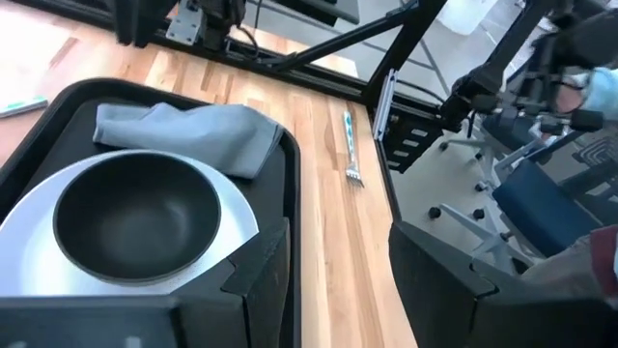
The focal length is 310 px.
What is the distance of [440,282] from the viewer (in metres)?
0.071

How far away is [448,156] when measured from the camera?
2384 millimetres

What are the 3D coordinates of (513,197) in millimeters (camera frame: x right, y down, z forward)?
(925, 92, 1423)

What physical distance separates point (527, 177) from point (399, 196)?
0.658 metres

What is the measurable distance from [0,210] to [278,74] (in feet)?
1.622

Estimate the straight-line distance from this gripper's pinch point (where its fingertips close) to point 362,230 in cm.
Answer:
42.1

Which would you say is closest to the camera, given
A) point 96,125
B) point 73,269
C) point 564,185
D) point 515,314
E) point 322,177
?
point 515,314

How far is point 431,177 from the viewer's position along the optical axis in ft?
7.005

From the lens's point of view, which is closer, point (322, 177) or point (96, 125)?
point (96, 125)

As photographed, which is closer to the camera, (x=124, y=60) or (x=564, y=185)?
(x=124, y=60)

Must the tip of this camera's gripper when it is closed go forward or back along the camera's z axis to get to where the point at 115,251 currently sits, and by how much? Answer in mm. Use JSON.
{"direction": "forward", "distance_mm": 245}

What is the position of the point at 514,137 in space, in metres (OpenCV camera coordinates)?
(1.241, -0.243, 1.899)

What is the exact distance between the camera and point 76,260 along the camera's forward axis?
27.2 centimetres

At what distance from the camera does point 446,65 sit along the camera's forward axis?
10.446 feet

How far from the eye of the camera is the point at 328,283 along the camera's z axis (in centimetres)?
44.0

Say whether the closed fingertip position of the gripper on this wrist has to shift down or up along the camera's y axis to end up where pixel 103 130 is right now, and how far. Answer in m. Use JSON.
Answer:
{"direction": "up", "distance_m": 0.082}

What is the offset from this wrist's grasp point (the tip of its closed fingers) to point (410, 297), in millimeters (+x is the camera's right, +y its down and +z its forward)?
(18, 14, -23)

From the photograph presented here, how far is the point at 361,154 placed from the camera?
633 millimetres

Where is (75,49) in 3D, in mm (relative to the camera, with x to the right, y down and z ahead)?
(-386, -209, 506)

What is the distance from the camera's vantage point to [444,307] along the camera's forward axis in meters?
0.069

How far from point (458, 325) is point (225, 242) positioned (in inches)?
14.87

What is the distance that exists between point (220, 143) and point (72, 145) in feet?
0.623

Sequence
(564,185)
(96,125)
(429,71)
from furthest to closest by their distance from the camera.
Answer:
(429,71) > (564,185) > (96,125)

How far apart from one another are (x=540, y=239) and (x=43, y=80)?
1.732 metres

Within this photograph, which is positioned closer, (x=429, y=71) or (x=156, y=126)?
(x=156, y=126)

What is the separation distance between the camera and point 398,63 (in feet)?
2.175

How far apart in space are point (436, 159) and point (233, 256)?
2.403 metres
